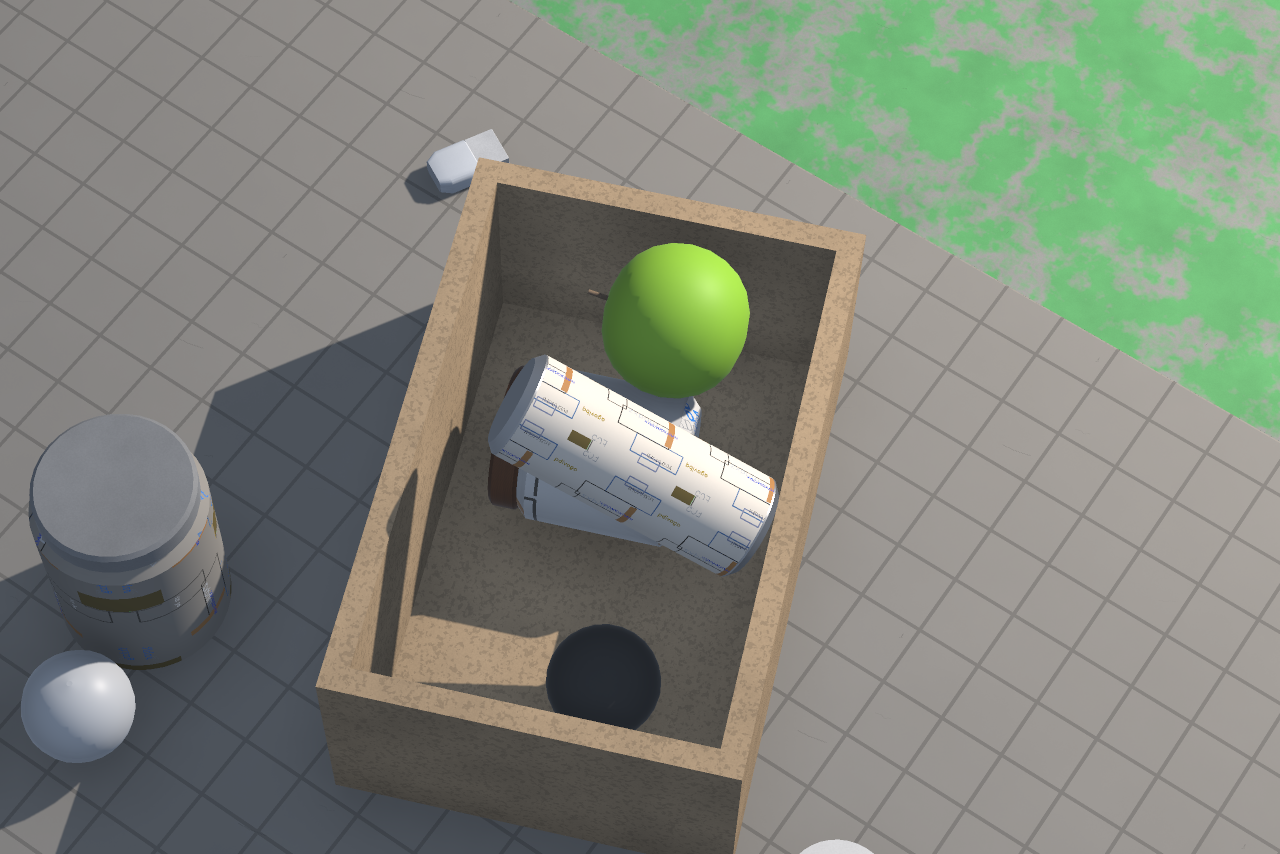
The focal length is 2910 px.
Question: Work out how far the point at (436, 694) is from the camera's viewpoint.
Answer: 4.4 ft

Question: Work out how far the point at (1225, 275) is from the camera's viewpoint.
Answer: 7.8 ft

Question: Work out how far the ball @ (78, 706) is from the camera's viewpoint.
Answer: 4.6 ft

Question: Work out how far the plug @ (462, 161) is from the camera's viewpoint.
Answer: 5.3 ft

Question: Work out how far the point at (571, 755) is from the camera's viewpoint.
Answer: 4.4 ft

Question: Work out how far the jar @ (130, 541) is from the camera's viewpoint.
Answer: 4.5 ft

Question: Please compute the straight-line distance between the jar @ (130, 541) and the point at (599, 456).
Answer: 0.7 ft

Question: Need depth of the point at (789, 142) from the camera.
Answer: 8.0 ft

